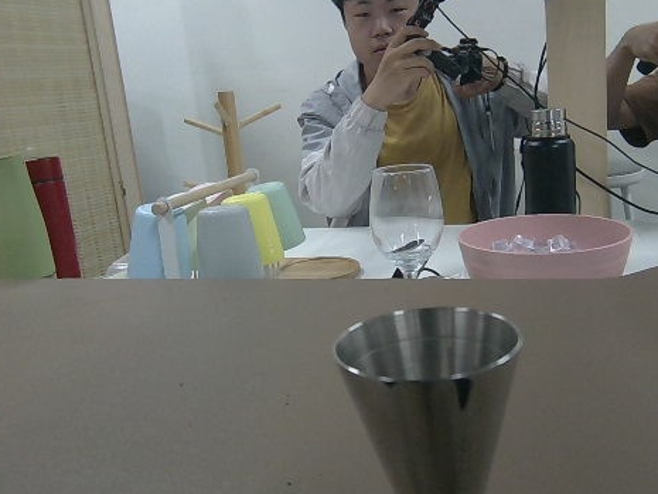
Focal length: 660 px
From the lens, the spot at 82,467 is about 13.7 in away.
The estimated distance from the spot at 98,211 to the spot at 391,179 is 56.7 in.
Measured from the camera, the spot at 372,272 is 39.8 in away.
Given the spot at 406,228 and the spot at 98,211, the farther one from the lens is the spot at 98,211.
The real-world distance between the spot at 406,228 and the spot at 82,467 is approximately 15.6 in.
Of the spot at 556,85 and the spot at 357,309, the one farther from the camera is the spot at 556,85.
Relative to the camera, the spot at 391,179 sits at a depth of 25.7 in.
Taking depth into account, the spot at 357,309 and the spot at 372,272 are 18.6 in apart.
